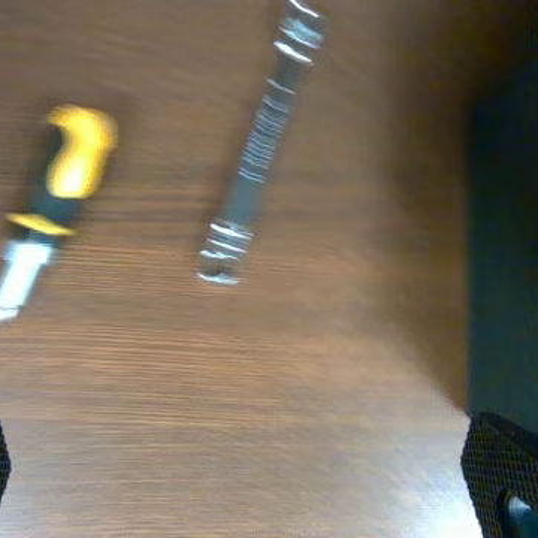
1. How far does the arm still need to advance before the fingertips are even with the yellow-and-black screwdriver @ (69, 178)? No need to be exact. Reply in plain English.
Around 167 millimetres to go.
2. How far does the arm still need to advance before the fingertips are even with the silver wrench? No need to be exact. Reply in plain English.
Around 240 millimetres to go.
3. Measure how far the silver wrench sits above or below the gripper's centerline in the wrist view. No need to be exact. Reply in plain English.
Estimate: 61 millimetres up.
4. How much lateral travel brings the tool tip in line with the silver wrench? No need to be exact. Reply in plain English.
32 millimetres to the right.
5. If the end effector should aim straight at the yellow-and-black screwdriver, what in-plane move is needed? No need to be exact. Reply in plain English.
The move is 84 millimetres to the left and 6 millimetres up.
